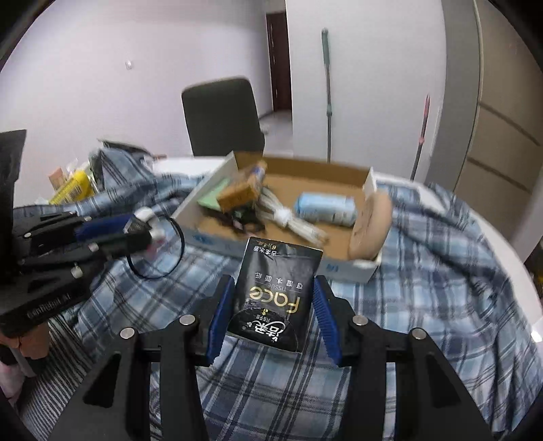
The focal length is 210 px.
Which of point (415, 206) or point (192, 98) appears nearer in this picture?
point (415, 206)

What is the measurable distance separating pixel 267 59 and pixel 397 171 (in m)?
3.480

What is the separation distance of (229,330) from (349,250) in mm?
166

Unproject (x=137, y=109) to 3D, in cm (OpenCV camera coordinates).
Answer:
(-115.6, -102.7, 133.2)

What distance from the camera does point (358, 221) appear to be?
0.231m

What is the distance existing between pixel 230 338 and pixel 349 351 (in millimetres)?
137

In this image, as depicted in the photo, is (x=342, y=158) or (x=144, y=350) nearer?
(x=144, y=350)

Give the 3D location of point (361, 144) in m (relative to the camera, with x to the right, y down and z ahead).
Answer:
(0.589, -0.528, 1.179)

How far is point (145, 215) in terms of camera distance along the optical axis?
154 mm

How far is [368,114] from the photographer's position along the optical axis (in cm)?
103.0

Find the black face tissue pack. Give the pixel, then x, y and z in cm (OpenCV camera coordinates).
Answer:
(275, 291), at (0.3, 3.7, 11.6)

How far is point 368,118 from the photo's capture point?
3.432 feet

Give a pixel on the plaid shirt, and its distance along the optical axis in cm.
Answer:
[424, 305], 17.3 cm

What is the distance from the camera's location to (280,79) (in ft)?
10.598

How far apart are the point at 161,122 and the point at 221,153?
3.795 ft

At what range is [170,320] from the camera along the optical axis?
0.186 metres

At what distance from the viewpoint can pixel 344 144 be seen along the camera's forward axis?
1226mm

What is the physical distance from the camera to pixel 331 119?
3.783 feet

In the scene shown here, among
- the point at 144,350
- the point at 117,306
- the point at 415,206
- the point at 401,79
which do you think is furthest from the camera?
the point at 401,79
